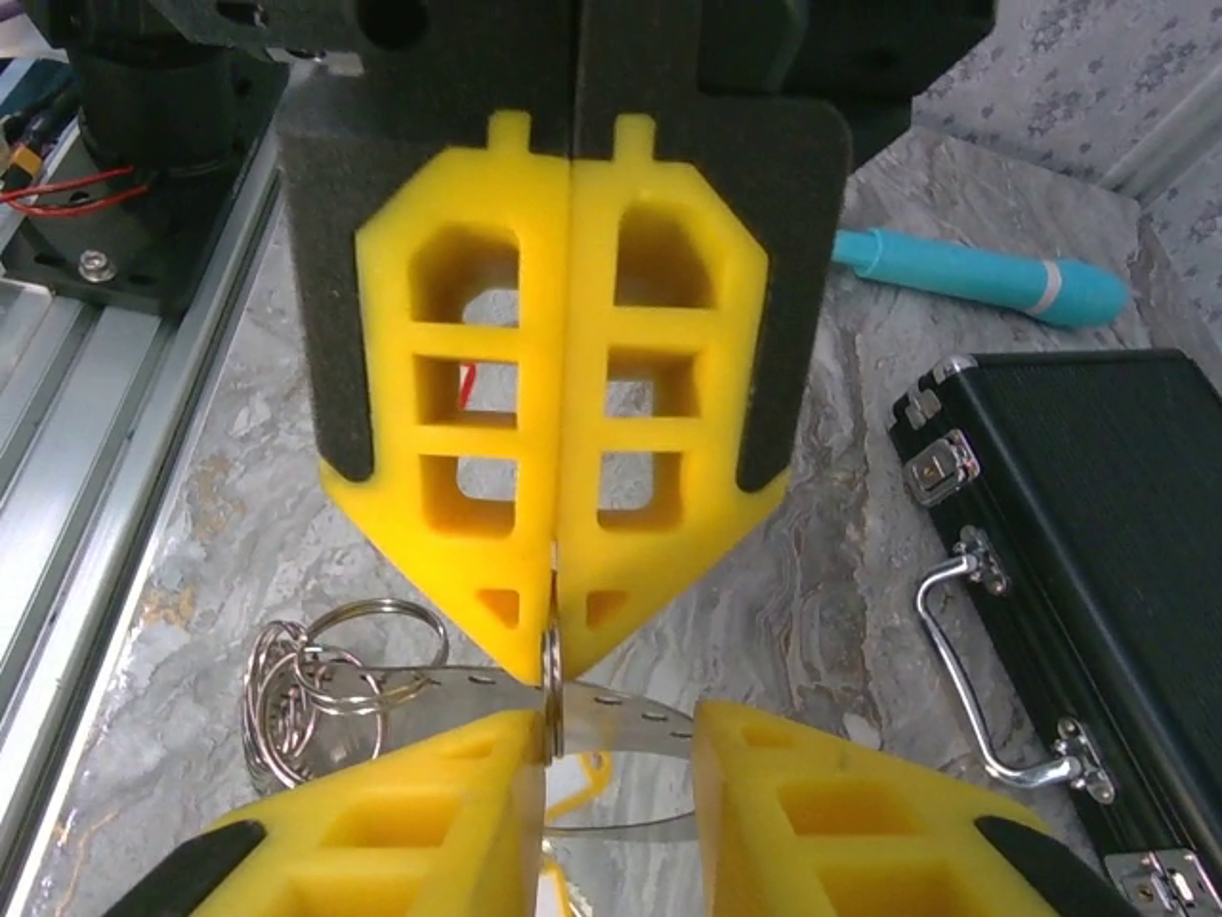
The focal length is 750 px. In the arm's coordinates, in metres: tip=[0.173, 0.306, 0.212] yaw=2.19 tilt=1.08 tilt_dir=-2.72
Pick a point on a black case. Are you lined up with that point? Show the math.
Black case: at (1127, 537)
Going straight down, the gripper lands at: (419, 881)
Gap right in the picture ≈ 0.298 m
Gap up in the picture ≈ 0.140 m
Picture right, in the arm's axes = (cos(yaw), sin(yaw)) = (cos(2.19), sin(2.19)) = (-0.580, 0.814)
Picture up, in the arm's axes = (-sin(yaw), cos(yaw)) = (-0.814, -0.580)
Move = gap right × picture right + gap up × picture up = 0.298 × (-0.580, 0.814) + 0.140 × (-0.814, -0.580) = (-0.287, 0.161) m
Target = tip + move = (0.173, 0.306) + (-0.287, 0.161) = (-0.114, 0.467) m
Length of the move = √((-0.287)² + 0.161²) = 0.329 m
Lined up (within 0.02 m)? 0.329 ≥ 0.02, so no
